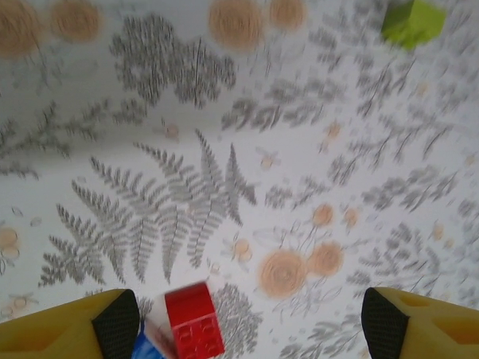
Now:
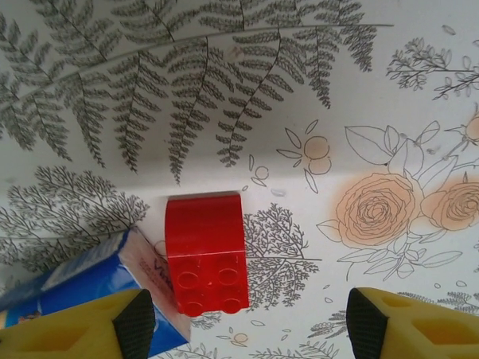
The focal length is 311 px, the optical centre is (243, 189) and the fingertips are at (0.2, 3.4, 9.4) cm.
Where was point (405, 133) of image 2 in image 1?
[284, 229]
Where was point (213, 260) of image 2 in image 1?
[198, 324]
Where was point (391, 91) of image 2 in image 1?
[270, 211]
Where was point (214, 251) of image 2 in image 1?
[197, 317]
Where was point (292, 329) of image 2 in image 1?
out of view
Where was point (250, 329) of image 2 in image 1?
out of view
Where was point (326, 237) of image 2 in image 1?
[261, 297]
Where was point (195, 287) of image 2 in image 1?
[190, 344]
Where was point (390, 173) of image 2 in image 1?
[283, 251]
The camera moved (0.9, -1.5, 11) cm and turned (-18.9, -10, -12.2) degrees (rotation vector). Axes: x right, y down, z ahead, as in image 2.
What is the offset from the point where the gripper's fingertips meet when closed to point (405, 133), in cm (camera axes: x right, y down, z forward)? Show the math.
In image 1: (284, 229)
Lens distortion: small
Corrected for the turn = (284, 229) rotated by (18.9, 10, 12.2) degrees = (343, 140)
Shift in x = 343 - 405 = -62 px
Pixels from centre = 343 - 243 = 100 px
Depth = (focal length * move right - pixels from centre * move ahead) / shift = (311 * 0.9 - 100 * 11) / (-62) = (279.9 - 1100) / (-62) = -820.1 / (-62) = 13.2 cm
Right of the camera = (x - centre x) * depth / focal length = (405 - 243) * 13.2 / 311 = 6.9 cm
Down from the camera = (y - centre y) * depth / focal length = (133 - 189) * 13.2 / 311 = -2.4 cm
Offset = (right, down, depth) - fingertips = (6.9, -2.4, 13.2) - (0.2, 3.4, 9.4) = (6.7, -5.8, 3.8) cm
Would closing now pinch that exact spot? no
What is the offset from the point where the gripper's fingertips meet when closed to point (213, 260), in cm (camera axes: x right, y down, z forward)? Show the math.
In image 1: (198, 324)
Lens distortion: small
Corrected for the turn = (198, 324) rotated by (18.9, 10, 12.2) degrees = (239, 208)
Shift in y = 208 - 260 = -52 px
Pixels from centre = 208 - 189 = 19 px
Depth = (focal length * move down - pixels from centre * move ahead) / shift = (311 * (-1.5) - 19 * 11) / (-52) = (-466.5 - 209) / (-52) = -675.5 / (-52) = 13.0 cm
Right of the camera = (x - centre x) * depth / focal length = (213 - 243) * 13.0 / 311 = -1.3 cm
Down from the camera = (y - centre y) * depth / focal length = (260 - 189) * 13.0 / 311 = 3.0 cm
Offset = (right, down, depth) - fingertips = (-1.3, 3.0, 13.0) - (0.2, 3.4, 9.4) = (-1.5, -0.4, 3.6) cm
Would closing now pinch that exact spot? no
